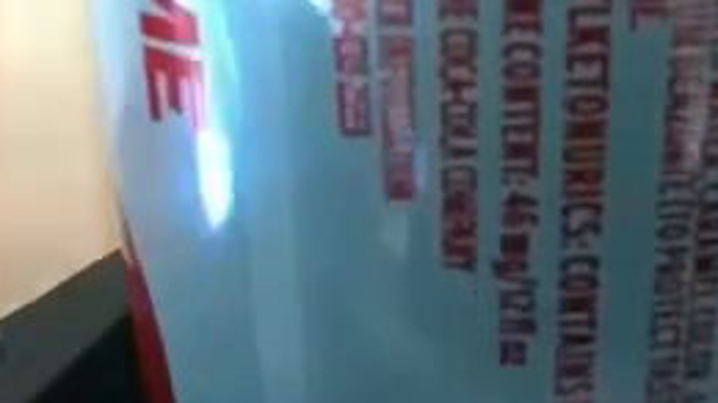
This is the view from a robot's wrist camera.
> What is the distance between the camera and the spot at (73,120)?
Depth: 17.2cm.
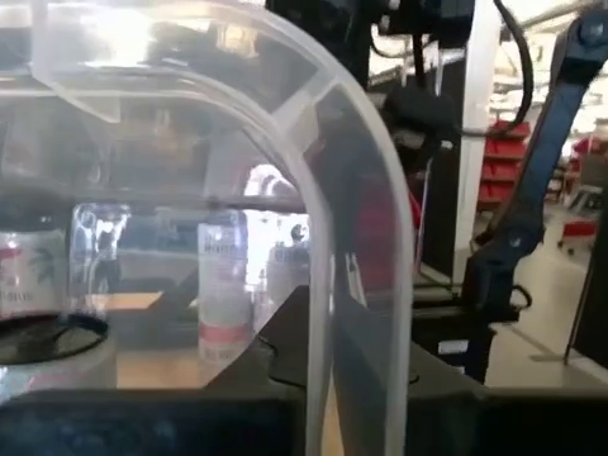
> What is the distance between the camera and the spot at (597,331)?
Depth: 212.6cm.
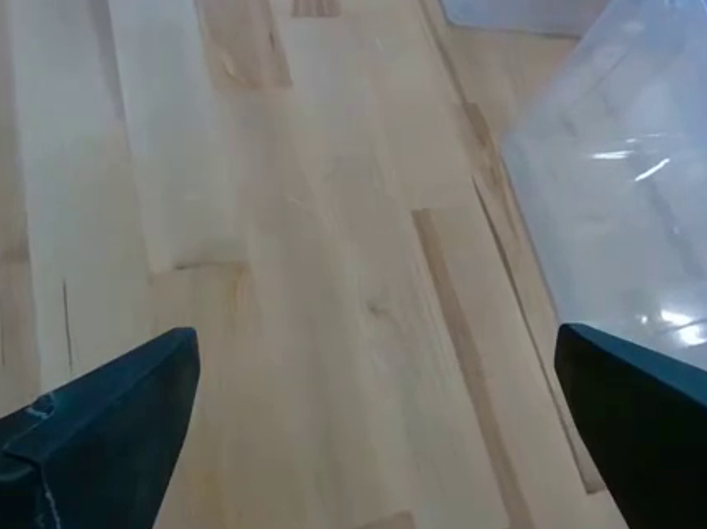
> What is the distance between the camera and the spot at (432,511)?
Depth: 22.7cm.
